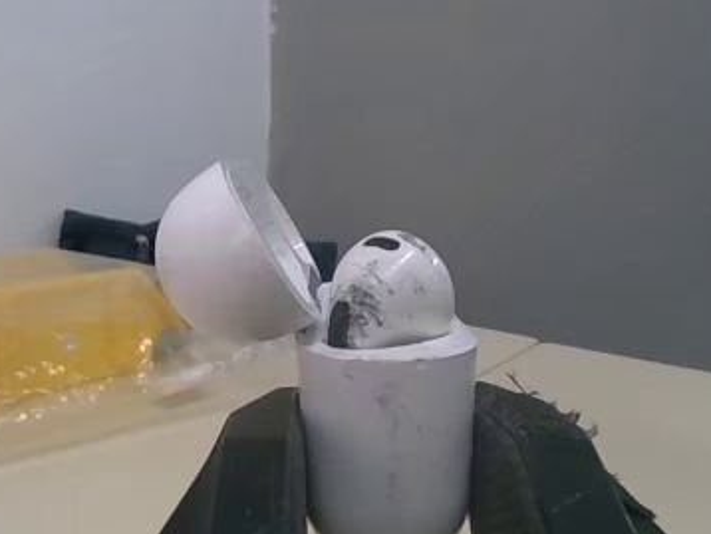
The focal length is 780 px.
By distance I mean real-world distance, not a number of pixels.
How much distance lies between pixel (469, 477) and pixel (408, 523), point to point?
Looks like 0.9 cm.
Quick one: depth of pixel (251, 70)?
Somewhere near 92.8 cm.
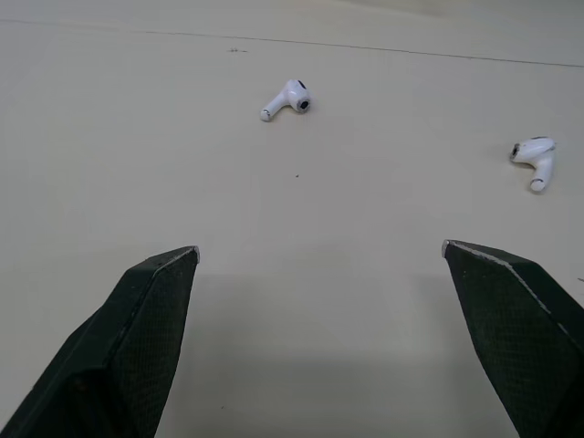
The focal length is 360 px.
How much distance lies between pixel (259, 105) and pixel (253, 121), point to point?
Looks like 1.5 cm.
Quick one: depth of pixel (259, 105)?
Somewhere near 20.5 cm.
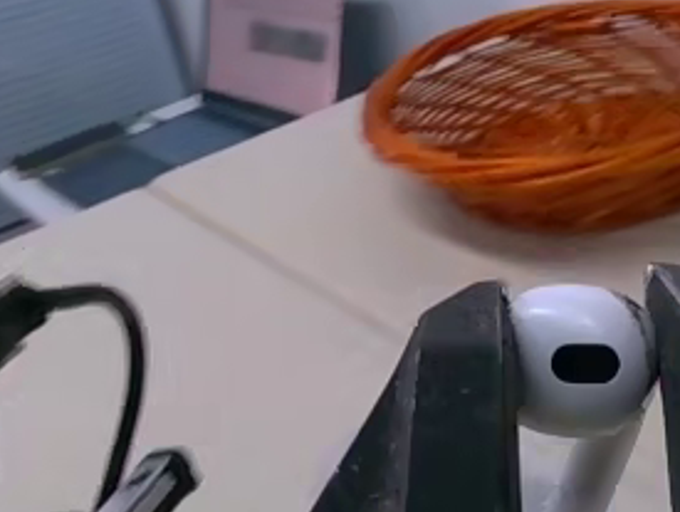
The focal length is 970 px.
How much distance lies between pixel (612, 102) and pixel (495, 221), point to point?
Looks like 15.2 cm.
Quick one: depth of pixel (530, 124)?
Somewhere near 69.5 cm.
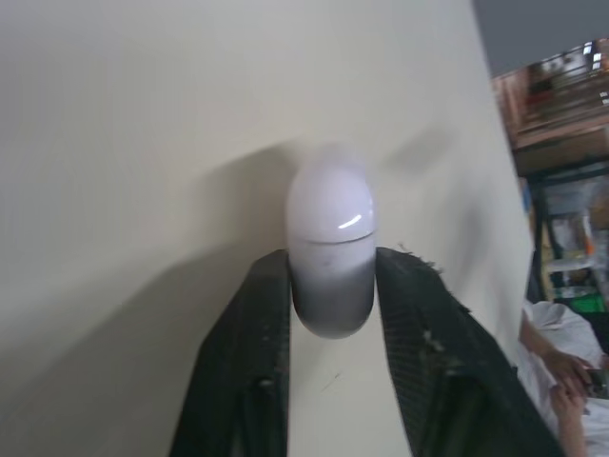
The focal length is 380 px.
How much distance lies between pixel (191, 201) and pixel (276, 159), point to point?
Looks like 3.3 cm.
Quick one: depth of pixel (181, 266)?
Somewhere near 8.8 cm.
